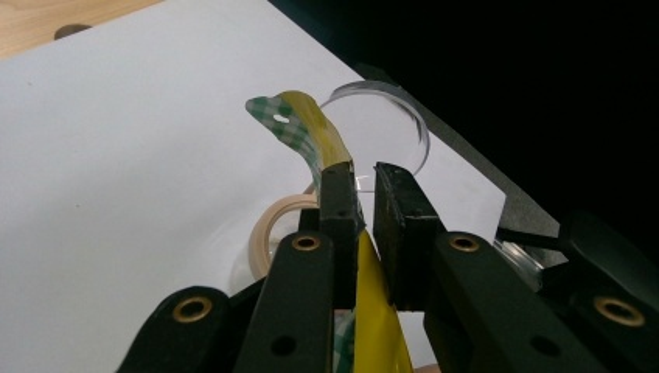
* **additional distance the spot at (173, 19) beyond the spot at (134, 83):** 5.9 centimeters.
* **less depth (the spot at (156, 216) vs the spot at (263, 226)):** The spot at (263, 226).
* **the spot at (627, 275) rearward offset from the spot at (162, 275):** 12.3 centimeters.
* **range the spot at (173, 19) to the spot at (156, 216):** 25.0 centimeters.
